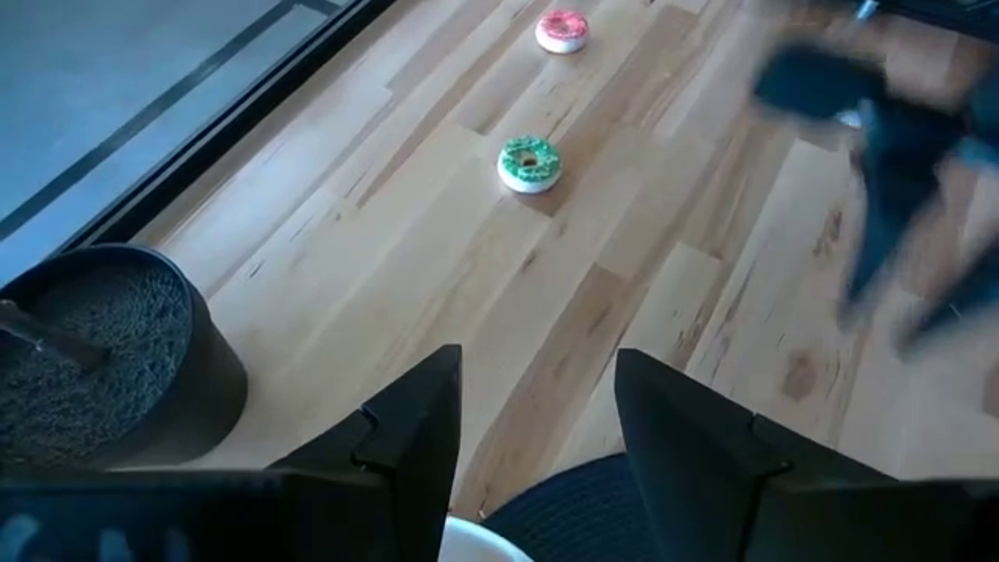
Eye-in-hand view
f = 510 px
Give me the range from the camera to the dark pot near <181, 416>.
[A] 6.8 centimeters
[B] 3.5 centimeters
[C] 25.5 centimeters
[D] 13.1 centimeters
[C] 25.5 centimeters

Would the green donut near <533, 161> make it through a 2.1 centimeters-wide passage?
[A] Yes
[B] No
[B] No

